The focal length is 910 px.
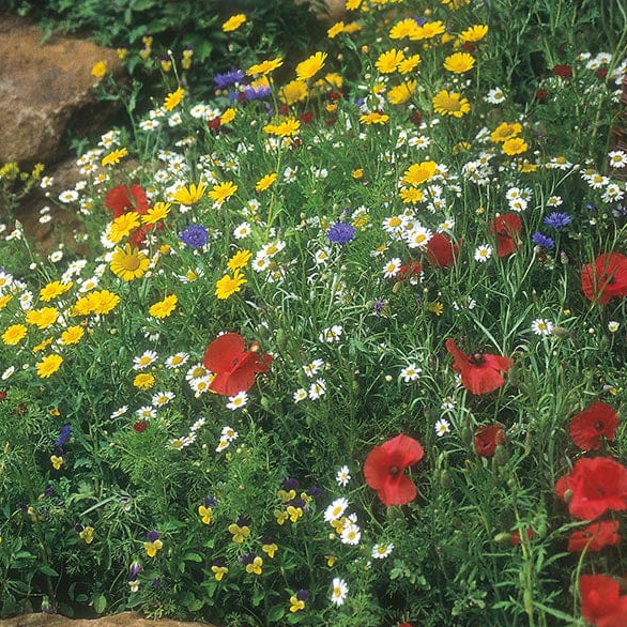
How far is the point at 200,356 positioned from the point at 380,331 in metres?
0.56

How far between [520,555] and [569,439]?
45cm

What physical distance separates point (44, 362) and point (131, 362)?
263mm

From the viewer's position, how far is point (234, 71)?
4.14 metres

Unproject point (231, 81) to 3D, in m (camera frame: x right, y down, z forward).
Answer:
(-0.35, -0.99, 3.91)

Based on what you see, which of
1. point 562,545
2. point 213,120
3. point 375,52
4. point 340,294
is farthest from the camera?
point 375,52

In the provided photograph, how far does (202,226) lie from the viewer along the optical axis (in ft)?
9.90

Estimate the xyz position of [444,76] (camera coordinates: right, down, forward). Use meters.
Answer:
(0.57, -1.02, 3.94)

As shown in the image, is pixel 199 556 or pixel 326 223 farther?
pixel 326 223

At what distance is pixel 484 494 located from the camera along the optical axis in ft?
7.28

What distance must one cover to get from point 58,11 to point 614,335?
3643 mm

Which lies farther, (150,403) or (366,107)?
(366,107)

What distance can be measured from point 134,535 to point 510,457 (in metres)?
1.05

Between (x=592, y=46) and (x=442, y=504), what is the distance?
108 inches

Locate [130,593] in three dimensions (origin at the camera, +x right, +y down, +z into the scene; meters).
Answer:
(-0.52, 0.79, 2.57)

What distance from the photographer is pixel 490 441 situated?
7.69 ft

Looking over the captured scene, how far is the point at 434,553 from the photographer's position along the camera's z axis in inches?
87.9

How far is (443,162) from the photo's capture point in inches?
129

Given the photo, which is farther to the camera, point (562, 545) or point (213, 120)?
point (213, 120)

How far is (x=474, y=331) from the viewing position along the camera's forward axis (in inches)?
112

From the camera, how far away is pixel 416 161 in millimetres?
3264

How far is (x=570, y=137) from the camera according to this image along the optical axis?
3349 mm

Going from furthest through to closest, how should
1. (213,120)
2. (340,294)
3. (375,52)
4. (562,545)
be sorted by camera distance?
1. (375,52)
2. (213,120)
3. (340,294)
4. (562,545)
